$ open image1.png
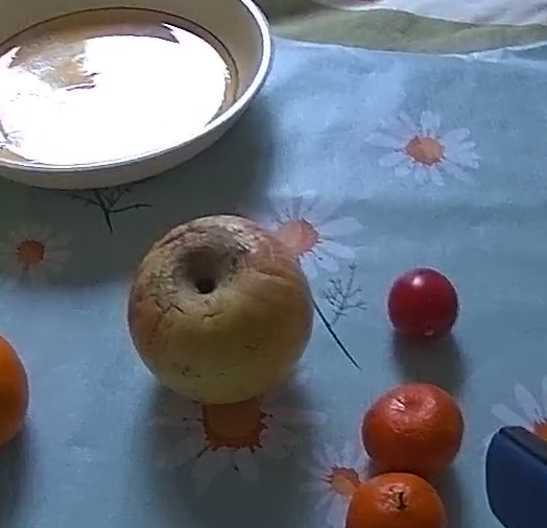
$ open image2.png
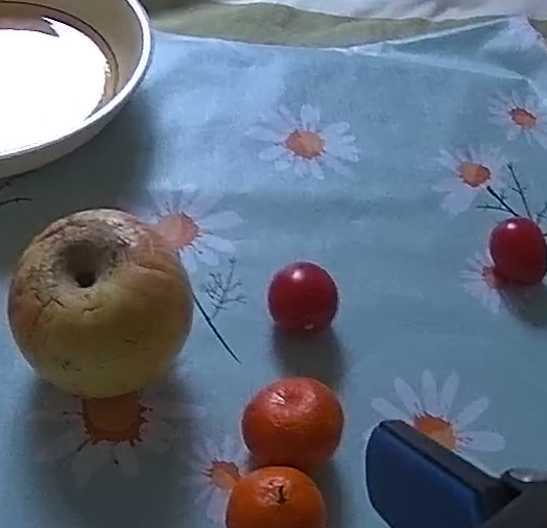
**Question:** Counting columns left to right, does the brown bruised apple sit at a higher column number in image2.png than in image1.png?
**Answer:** no

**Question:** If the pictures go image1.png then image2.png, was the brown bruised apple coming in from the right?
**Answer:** yes

